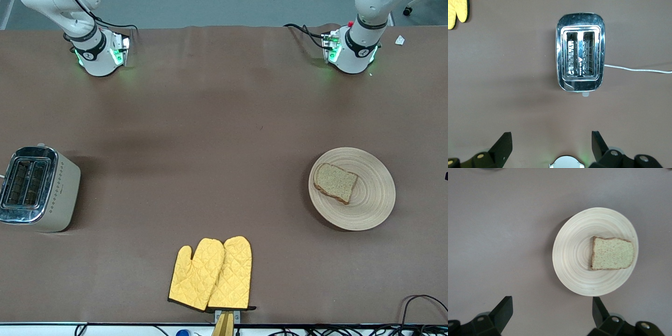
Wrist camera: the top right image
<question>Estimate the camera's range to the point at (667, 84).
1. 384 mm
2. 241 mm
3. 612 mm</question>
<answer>3</answer>
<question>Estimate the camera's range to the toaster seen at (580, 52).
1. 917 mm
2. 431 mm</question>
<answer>2</answer>
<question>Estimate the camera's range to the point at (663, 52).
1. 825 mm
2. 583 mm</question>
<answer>2</answer>
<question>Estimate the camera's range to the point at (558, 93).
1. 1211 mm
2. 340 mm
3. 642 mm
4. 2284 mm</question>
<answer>3</answer>
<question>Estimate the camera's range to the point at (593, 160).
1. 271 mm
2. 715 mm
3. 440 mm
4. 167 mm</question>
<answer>2</answer>
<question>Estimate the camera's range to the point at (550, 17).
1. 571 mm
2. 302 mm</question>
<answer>1</answer>
